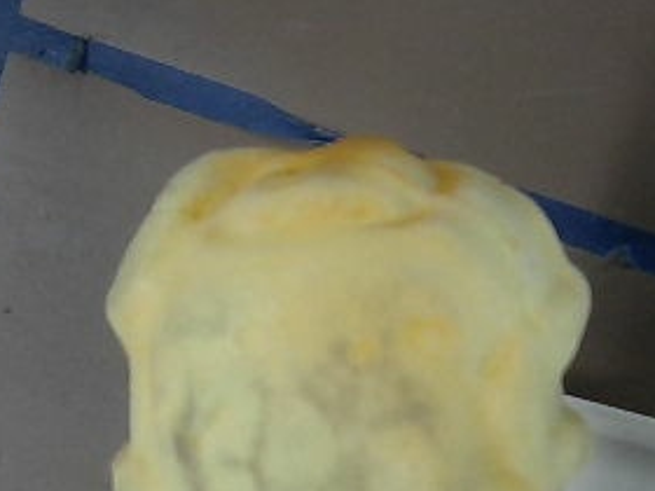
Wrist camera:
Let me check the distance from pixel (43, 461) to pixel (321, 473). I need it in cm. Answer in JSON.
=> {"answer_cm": 18.6}
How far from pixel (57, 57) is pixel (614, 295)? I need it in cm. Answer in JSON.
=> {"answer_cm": 15.9}
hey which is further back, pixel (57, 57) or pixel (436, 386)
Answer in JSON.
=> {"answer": "pixel (57, 57)"}
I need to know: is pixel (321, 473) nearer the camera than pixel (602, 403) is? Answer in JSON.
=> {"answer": true}
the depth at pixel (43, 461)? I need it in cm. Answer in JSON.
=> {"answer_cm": 29.9}
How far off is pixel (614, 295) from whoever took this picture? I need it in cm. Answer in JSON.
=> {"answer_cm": 28.7}
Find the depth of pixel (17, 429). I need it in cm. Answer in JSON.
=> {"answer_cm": 29.9}
